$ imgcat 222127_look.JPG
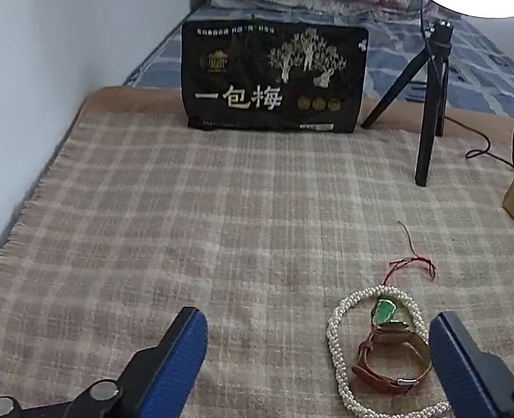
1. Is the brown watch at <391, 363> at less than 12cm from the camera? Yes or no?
No
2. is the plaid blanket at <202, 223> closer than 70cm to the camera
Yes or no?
Yes
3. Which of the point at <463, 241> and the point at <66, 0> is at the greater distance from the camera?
The point at <66, 0>
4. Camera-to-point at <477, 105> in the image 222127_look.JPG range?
Approx. 64.1cm
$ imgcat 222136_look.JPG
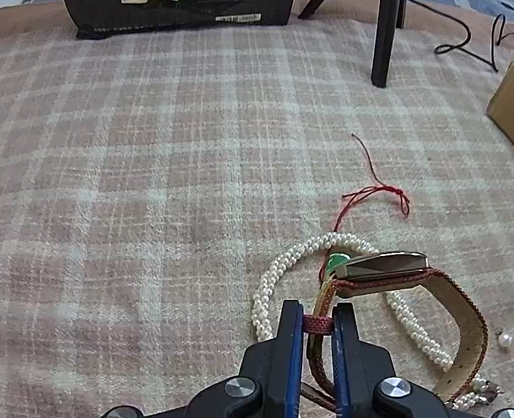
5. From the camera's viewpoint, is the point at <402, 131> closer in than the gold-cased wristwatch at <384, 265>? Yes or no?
No
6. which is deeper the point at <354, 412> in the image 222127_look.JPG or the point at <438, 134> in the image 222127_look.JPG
The point at <438, 134> in the image 222127_look.JPG
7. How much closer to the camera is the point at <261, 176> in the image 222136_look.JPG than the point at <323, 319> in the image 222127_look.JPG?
5.3cm
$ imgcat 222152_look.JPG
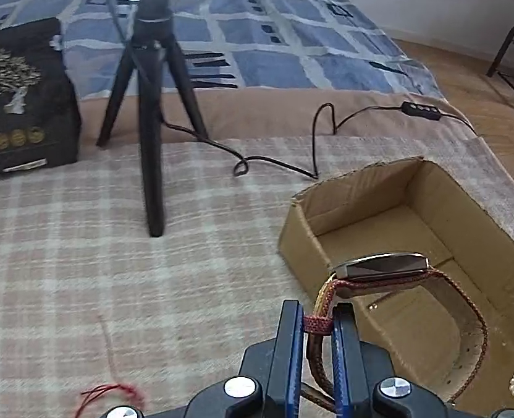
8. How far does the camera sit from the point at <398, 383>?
Approx. 7.2cm
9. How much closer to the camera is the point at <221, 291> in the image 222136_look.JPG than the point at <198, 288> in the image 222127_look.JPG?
11.8cm
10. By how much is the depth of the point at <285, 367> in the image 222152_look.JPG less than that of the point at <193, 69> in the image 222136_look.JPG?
23.2cm
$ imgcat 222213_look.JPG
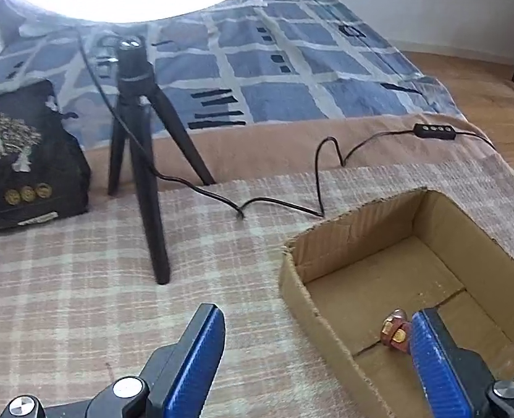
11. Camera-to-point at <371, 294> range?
Approx. 31.7cm
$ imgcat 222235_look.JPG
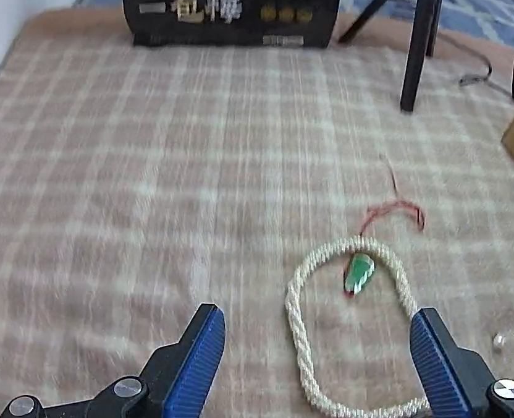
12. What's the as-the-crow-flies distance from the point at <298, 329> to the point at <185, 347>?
Approx. 14.5cm
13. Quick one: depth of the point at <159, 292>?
Approx. 23.5cm
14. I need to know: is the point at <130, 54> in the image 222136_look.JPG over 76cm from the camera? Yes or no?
No
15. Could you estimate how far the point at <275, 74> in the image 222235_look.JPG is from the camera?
Approx. 37.7cm
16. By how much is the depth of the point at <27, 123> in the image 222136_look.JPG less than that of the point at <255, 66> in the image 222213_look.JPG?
40.7cm
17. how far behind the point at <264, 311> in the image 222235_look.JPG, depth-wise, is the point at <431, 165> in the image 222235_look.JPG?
Approx. 8.1cm
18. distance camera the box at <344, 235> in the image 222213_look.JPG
Approx. 31.7cm
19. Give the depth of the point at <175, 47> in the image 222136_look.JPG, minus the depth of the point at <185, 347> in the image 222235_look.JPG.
24.2cm
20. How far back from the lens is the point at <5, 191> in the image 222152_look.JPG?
Approx. 32.0cm
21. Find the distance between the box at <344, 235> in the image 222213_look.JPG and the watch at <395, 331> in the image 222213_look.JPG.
Approx. 9.2cm
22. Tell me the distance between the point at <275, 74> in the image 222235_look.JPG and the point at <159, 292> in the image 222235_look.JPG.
Approx. 25.1cm
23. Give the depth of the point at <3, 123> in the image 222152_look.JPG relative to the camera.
Approx. 29.8cm
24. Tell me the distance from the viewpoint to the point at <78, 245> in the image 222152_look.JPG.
Approx. 29.8cm
